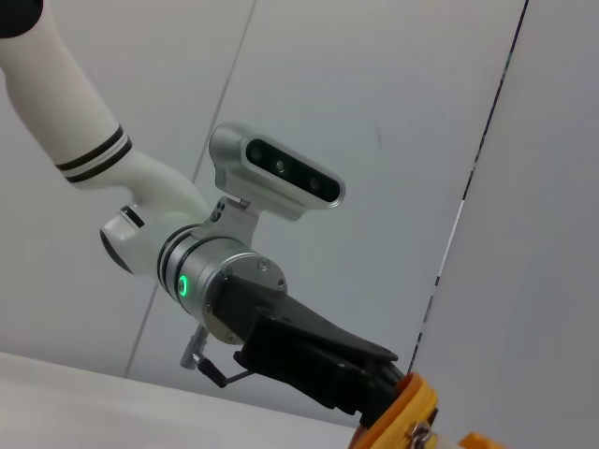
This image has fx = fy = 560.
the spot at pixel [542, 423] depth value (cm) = 71
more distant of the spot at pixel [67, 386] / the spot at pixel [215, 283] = spot at pixel [67, 386]
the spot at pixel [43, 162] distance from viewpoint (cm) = 78
